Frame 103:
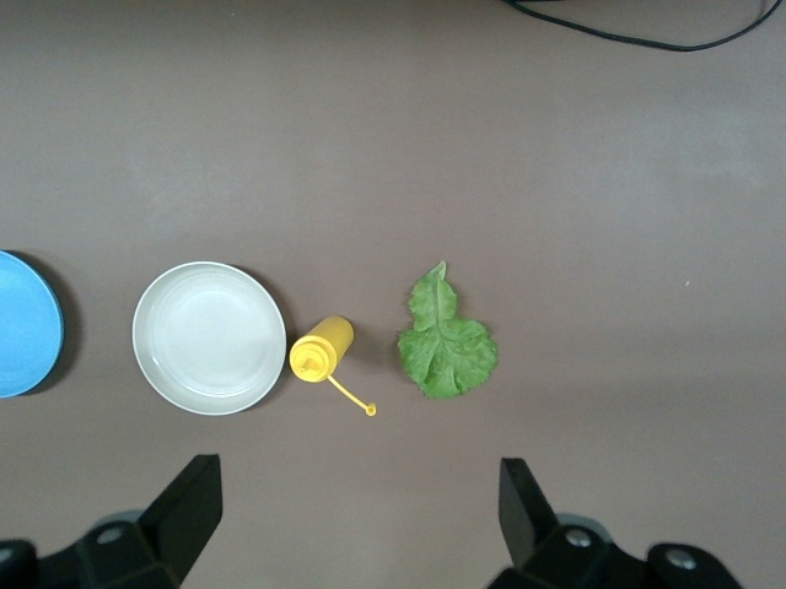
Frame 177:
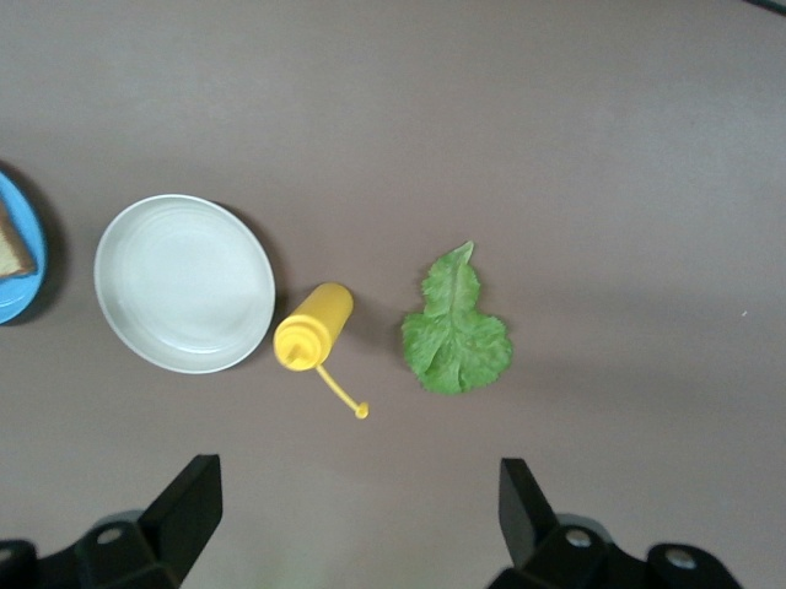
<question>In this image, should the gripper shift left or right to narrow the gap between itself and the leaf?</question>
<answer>Right.</answer>
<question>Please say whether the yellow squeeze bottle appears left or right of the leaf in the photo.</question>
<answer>Left.</answer>
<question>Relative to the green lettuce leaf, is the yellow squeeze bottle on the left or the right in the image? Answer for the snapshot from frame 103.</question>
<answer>Left.</answer>
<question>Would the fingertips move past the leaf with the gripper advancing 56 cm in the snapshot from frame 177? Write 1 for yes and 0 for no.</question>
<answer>1</answer>
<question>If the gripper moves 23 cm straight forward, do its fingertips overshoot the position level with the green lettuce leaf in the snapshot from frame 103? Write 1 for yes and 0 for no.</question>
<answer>0</answer>
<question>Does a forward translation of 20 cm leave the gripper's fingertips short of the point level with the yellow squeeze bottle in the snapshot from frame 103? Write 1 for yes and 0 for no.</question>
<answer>1</answer>
